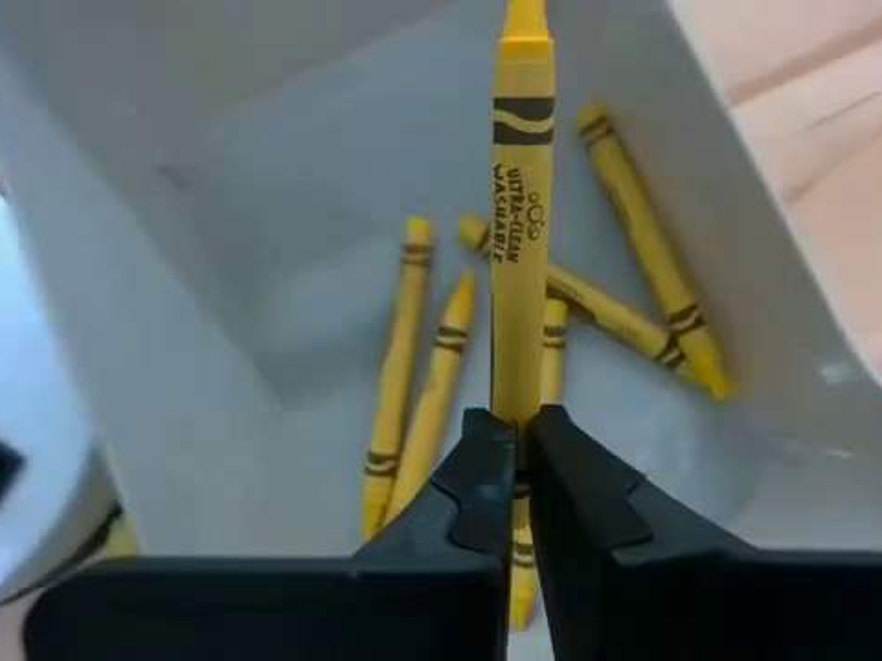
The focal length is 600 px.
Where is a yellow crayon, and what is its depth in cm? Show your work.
Pixel: (612, 164)
Edges: (586, 107), (722, 397)
Span in the image = √((722 - 586)² + (397 - 107)²) = 320 px
True span ≈ 9.4 cm
Depth = focal length × true span / span in the image = 600 × 9.4 / 320 = 17.6 cm
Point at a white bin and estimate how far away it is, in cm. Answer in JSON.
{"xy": [225, 136], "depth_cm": 17.4}
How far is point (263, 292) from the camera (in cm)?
17.4
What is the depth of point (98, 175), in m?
0.129
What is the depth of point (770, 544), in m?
0.171
